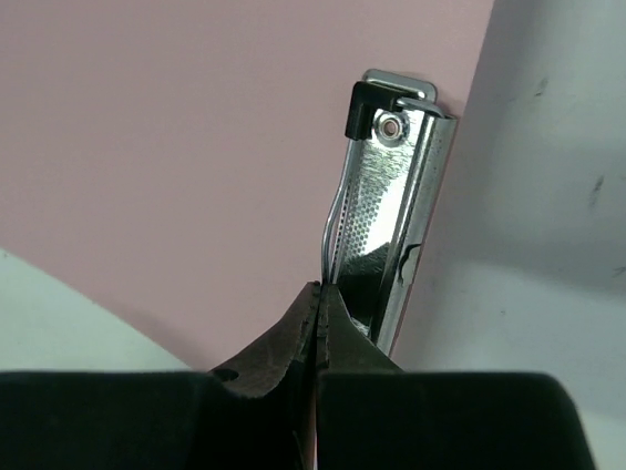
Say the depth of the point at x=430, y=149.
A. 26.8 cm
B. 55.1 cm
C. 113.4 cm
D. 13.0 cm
D. 13.0 cm
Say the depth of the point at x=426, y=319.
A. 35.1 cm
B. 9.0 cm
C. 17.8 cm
C. 17.8 cm
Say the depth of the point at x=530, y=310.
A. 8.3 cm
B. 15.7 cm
B. 15.7 cm
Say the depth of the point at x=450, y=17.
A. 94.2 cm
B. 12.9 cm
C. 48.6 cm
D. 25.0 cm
B. 12.9 cm
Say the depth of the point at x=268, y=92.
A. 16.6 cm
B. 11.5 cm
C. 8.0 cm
A. 16.6 cm
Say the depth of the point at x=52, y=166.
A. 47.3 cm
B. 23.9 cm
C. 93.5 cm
B. 23.9 cm
